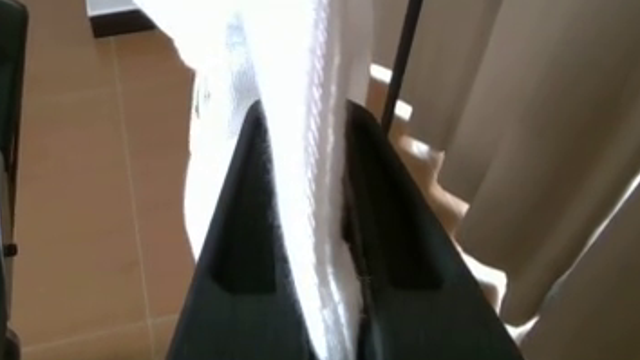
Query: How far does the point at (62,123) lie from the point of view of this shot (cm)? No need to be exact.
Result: Roughly 167 centimeters.
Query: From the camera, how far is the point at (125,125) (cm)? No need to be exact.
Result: About 169 centimeters.
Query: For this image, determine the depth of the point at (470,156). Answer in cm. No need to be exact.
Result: Maybe 146 centimeters.
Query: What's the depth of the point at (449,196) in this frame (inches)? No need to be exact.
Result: The camera is 63 inches from the point at (449,196).
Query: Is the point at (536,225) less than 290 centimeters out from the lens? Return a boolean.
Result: true
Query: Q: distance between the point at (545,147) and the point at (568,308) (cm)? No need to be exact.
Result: 35 centimeters
